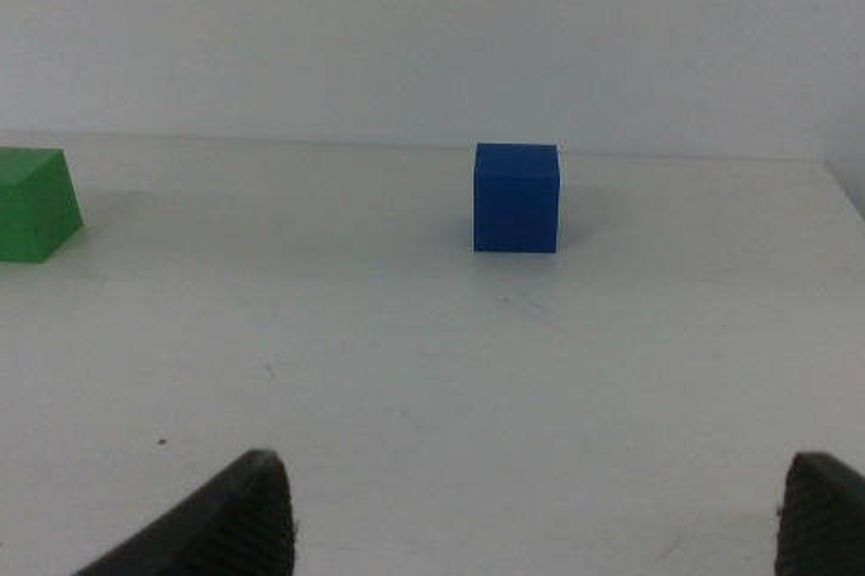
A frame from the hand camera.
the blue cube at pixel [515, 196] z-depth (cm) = 47.3
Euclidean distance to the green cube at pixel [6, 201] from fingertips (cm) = 44.3
